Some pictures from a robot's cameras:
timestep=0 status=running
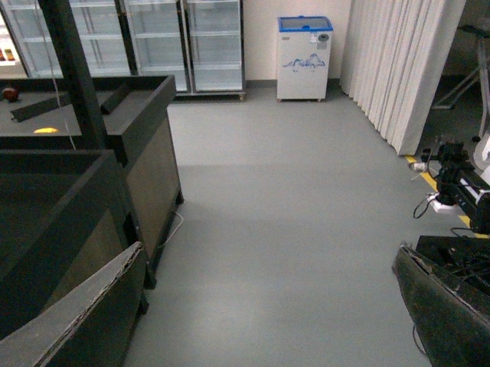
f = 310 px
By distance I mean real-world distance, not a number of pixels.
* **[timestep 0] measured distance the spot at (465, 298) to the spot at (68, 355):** 9.2 centimetres
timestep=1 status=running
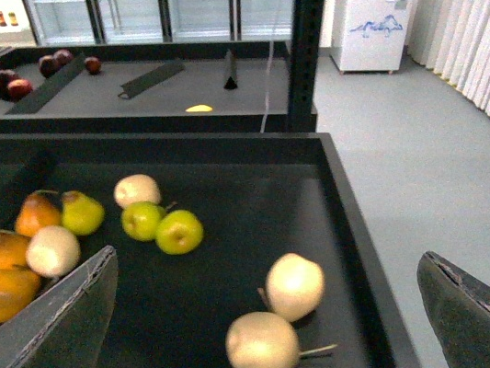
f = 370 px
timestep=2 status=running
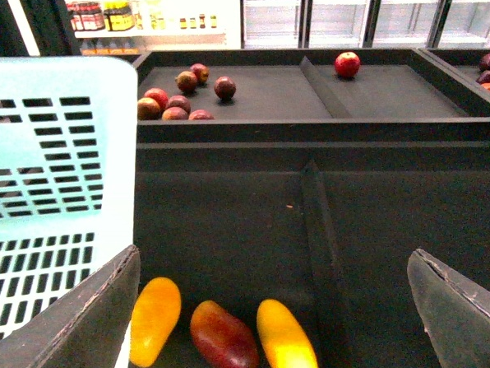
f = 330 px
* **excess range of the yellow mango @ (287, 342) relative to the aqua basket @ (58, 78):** 13.6 centimetres
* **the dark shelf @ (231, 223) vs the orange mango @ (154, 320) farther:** the dark shelf
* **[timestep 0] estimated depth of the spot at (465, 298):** 7.3 centimetres
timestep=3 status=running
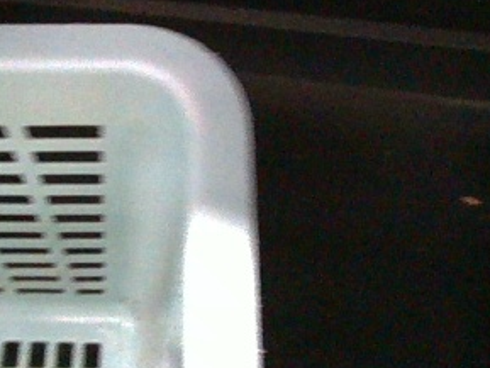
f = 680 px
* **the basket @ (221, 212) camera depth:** 18.2 centimetres
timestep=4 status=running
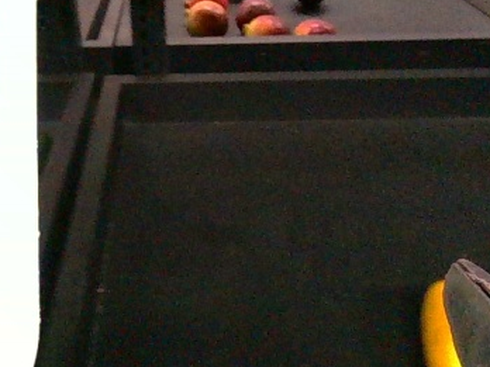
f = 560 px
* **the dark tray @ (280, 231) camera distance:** 67.0 centimetres
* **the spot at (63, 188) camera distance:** 63.4 centimetres
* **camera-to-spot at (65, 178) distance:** 64.6 centimetres
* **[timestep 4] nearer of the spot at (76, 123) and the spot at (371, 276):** the spot at (371, 276)
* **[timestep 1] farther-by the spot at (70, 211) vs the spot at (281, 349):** 23.2 centimetres
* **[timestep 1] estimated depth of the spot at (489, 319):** 7.6 centimetres
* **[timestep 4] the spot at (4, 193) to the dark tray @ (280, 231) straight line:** 50.3 centimetres
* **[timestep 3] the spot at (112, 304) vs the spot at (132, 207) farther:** the spot at (112, 304)
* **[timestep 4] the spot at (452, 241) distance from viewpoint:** 68.0 centimetres
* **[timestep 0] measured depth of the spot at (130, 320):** 8.9 centimetres
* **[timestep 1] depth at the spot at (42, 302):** 7.5 centimetres
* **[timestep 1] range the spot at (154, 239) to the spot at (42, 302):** 60.5 centimetres
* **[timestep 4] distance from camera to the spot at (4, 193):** 18.5 centimetres
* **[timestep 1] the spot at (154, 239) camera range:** 66.2 centimetres
